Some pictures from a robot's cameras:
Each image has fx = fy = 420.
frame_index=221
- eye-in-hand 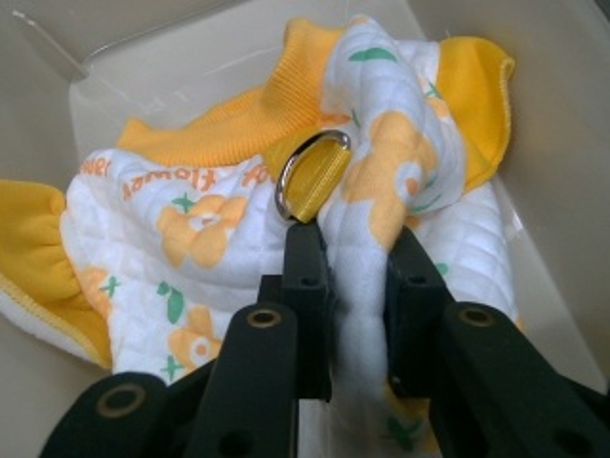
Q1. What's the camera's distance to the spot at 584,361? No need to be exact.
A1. 15 centimetres

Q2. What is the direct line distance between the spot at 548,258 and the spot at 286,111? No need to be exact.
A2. 11 centimetres

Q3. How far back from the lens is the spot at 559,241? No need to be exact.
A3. 14 centimetres

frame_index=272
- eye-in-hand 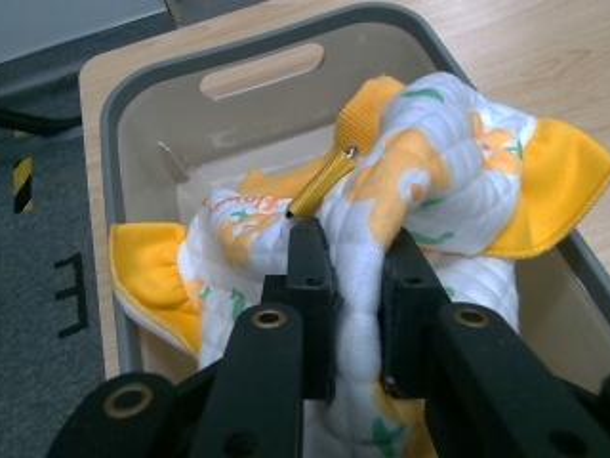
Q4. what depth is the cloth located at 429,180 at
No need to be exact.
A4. 10 centimetres

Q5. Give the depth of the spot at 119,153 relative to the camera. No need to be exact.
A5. 23 centimetres

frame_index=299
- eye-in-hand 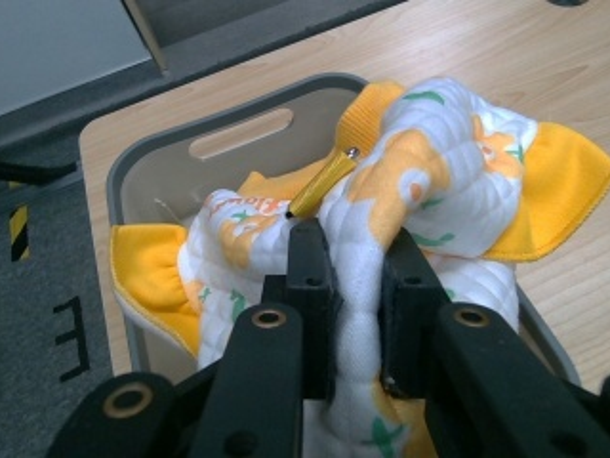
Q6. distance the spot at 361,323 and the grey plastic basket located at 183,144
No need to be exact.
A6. 25 centimetres

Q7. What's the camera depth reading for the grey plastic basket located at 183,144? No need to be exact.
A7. 30 centimetres

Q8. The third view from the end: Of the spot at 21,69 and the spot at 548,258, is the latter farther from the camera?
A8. no

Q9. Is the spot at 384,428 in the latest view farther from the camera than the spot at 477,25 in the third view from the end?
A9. no

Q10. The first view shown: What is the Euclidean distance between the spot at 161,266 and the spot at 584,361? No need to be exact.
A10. 15 centimetres

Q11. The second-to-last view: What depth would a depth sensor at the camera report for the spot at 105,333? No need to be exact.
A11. 27 centimetres

